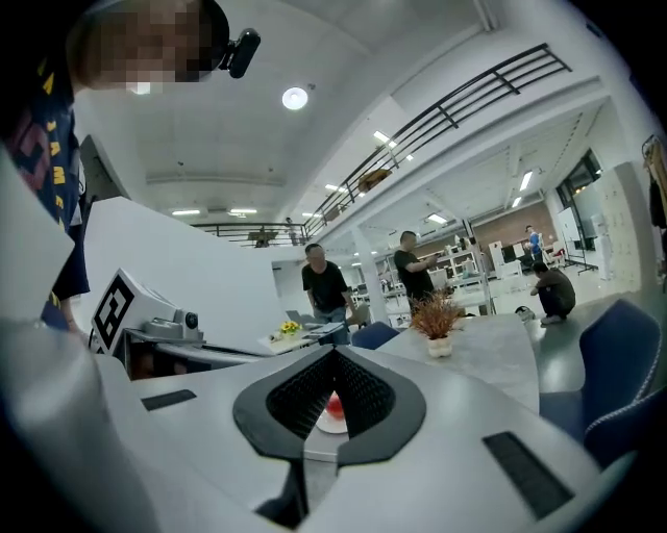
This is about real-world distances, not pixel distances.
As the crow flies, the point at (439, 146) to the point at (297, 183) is 16.3 feet.
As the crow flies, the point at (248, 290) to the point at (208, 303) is 2.5 feet.
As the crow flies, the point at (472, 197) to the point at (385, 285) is 15.5 feet.
